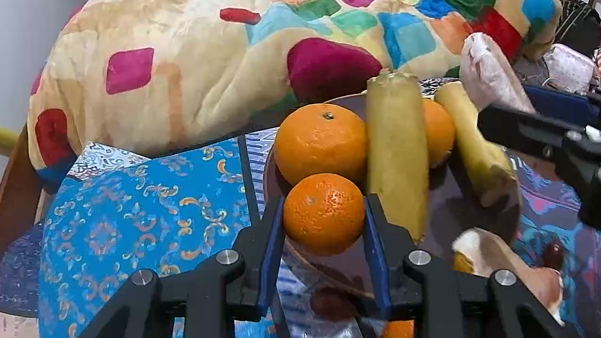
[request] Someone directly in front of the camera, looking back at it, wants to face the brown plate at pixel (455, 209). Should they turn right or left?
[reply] left
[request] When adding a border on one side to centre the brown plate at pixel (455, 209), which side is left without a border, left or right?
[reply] left
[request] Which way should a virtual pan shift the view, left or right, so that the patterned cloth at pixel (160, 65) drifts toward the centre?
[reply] left
